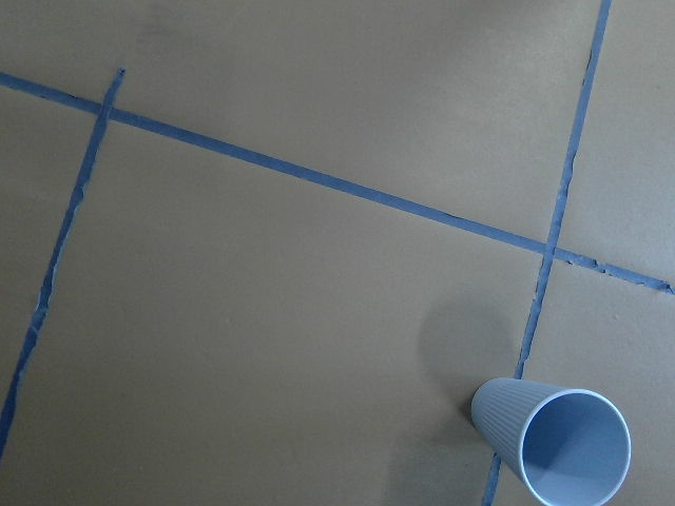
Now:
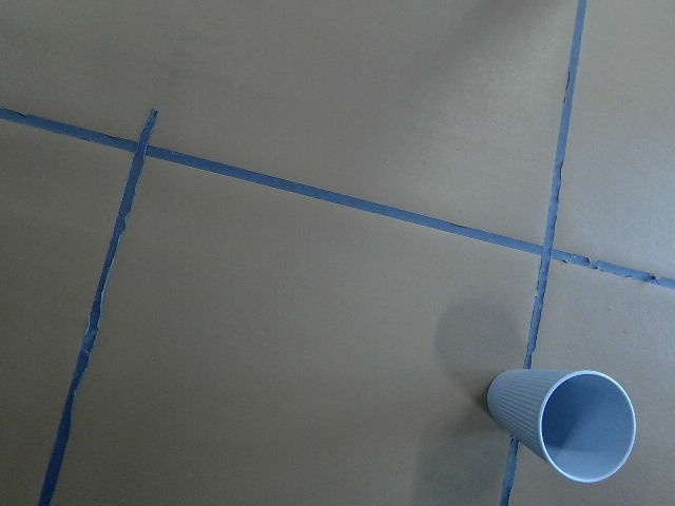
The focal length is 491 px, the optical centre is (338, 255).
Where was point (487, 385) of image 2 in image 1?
[472, 393]
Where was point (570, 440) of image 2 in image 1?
[556, 462]
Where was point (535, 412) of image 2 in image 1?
[517, 431]
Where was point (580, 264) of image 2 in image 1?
[586, 266]
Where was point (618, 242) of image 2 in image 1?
[631, 245]
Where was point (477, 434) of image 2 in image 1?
[456, 445]
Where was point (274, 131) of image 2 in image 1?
[254, 99]
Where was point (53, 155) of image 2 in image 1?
[8, 114]
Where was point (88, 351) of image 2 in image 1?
[36, 330]
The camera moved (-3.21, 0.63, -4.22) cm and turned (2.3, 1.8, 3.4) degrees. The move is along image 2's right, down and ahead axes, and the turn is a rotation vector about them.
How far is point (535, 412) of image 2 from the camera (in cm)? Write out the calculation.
Match in image 1: (517, 431)
Lens distortion: small
With the camera's turn undone = (517, 431) rotated by (-2.3, -1.8, -3.4) degrees = (513, 441)
Parallax in y = 441 − 412 = 29 px
Pixels from centre = 441 − 255 = 186 px
Depth = (focal length × move down − pixels from centre × move ahead) / parallax = (491 × 0.63 − 186 × (-4.22)) / 29 = (309.33 − (-784.92)) / 29 = 1094.25 / 29 = 37.7 cm
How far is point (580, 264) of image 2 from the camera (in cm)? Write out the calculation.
Match in image 1: (586, 266)
Lens distortion: small
With the camera's turn undone = (586, 266) rotated by (-2.3, -1.8, -3.4) degrees = (568, 271)
Parallax in x = 568 − 580 = -12 px
Pixels from centre = 568 − 338 = 230 px
Depth = (focal length × move right − pixels from centre × move ahead) / parallax = (491 × (-3.21) − 230 × (-4.22)) / (-12) = (-1576.11 − (-970.6)) / (-12) = -605.51 / (-12) = 50.5 cm
